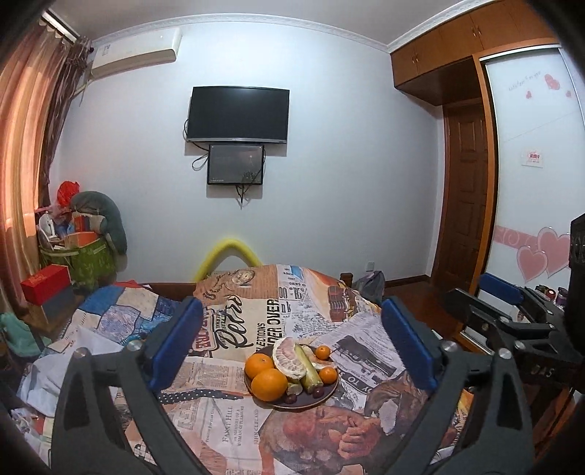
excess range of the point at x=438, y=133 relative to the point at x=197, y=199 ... 0.41 m
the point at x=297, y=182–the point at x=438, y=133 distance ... 1.76 m
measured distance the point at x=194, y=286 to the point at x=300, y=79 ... 1.68 m
